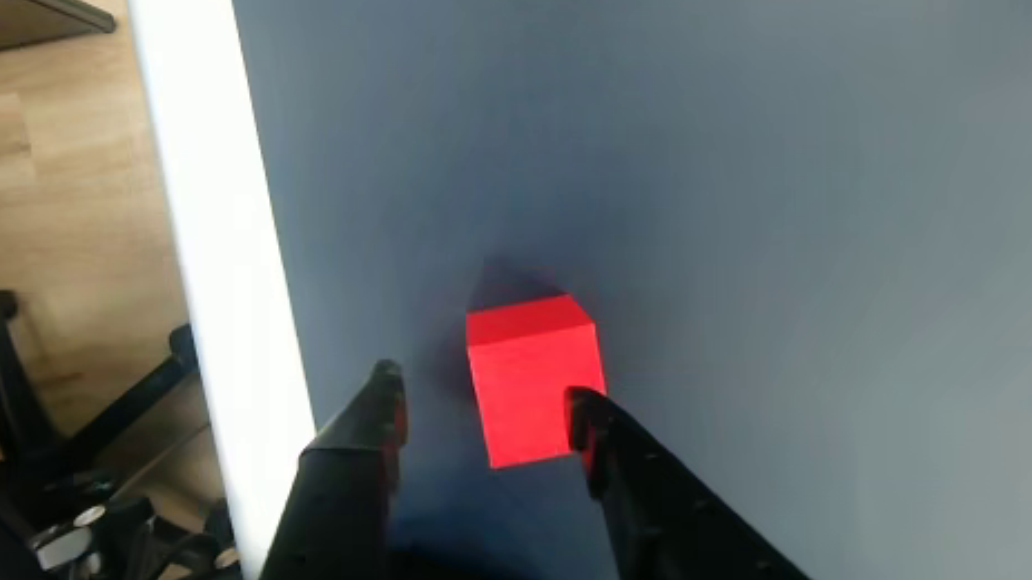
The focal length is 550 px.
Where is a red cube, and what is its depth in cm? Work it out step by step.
Location: (531, 351)
Endpoints: (475, 392), (600, 368)
Apparent size = sqrt((600 - 475)^2 + (392 - 368)^2) = 127 px
Actual size ≈ 3.5 cm
Depth = focal length * actual size / apparent size = 550 * 3.5 / 127 = 15.2 cm
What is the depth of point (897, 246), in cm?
19.0
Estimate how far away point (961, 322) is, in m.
0.192
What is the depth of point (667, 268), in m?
0.195
